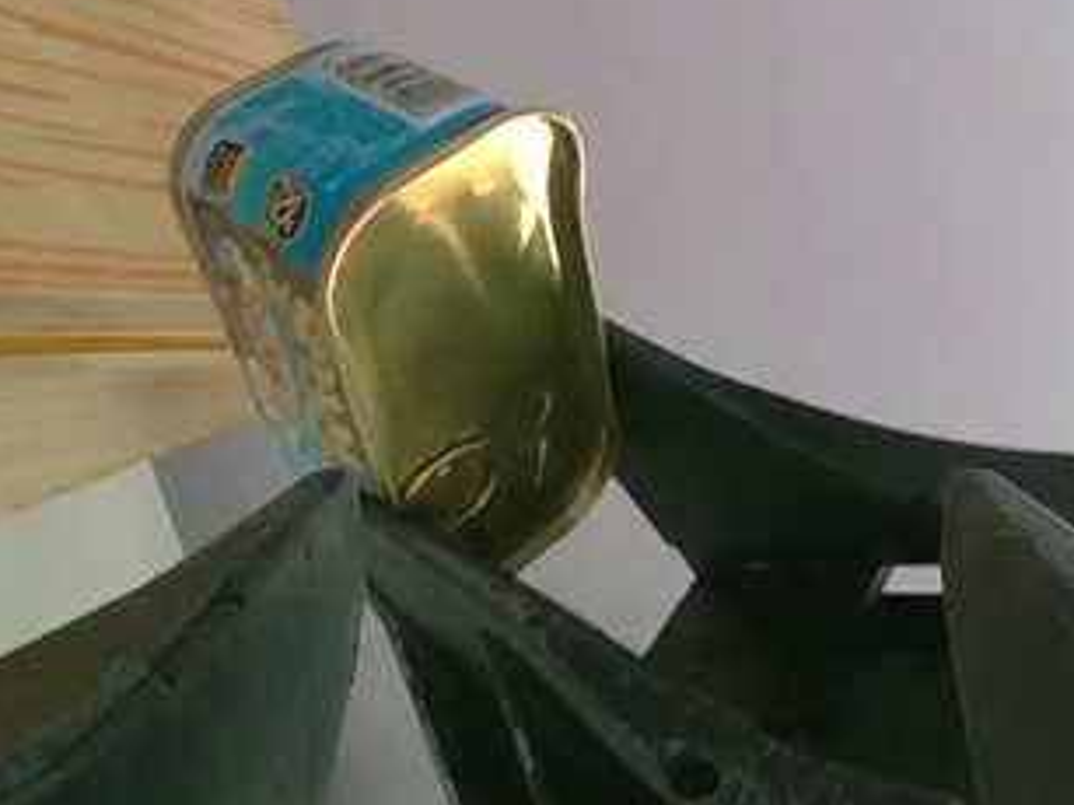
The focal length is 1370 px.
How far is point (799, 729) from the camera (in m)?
0.255
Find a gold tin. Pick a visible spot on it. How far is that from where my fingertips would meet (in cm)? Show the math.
Where the fingertips would meet: pixel (647, 509), depth ≈ 14.9 cm
Gold tin: pixel (383, 222), depth ≈ 20.8 cm
Forward = object depth - fingertip depth = 20.8 - 14.9 = 5.9 cm
Right of the fingertips ≈ -4.1 cm
Down from the fingertips ≈ -3.6 cm
Distance = sqrt(forward^2 + right^2 + down^2) = sqrt(5.9^2 + (-4.1)^2 + (-3.6)^2) = 8.0 cm
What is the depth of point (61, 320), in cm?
26.7
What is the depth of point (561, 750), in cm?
24.1
